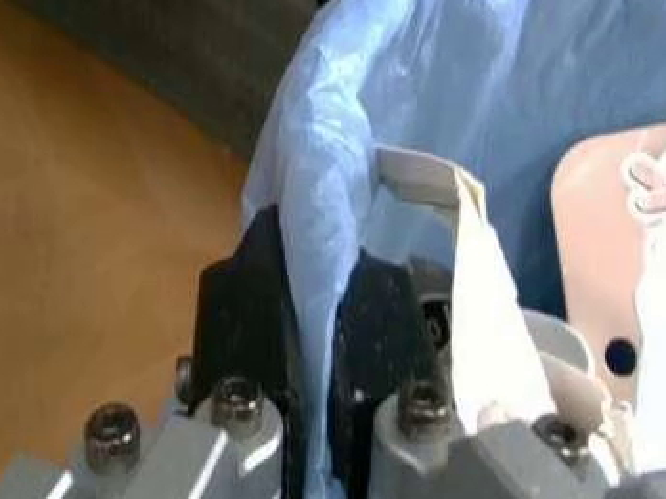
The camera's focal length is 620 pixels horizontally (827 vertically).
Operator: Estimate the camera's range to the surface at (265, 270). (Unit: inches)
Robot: 3.9
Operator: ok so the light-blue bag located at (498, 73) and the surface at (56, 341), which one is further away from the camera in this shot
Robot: surface at (56, 341)
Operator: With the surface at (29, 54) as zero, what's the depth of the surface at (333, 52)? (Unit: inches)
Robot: -31.6
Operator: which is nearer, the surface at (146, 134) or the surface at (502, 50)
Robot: surface at (502, 50)
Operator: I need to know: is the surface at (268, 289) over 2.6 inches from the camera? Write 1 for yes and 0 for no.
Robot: 1
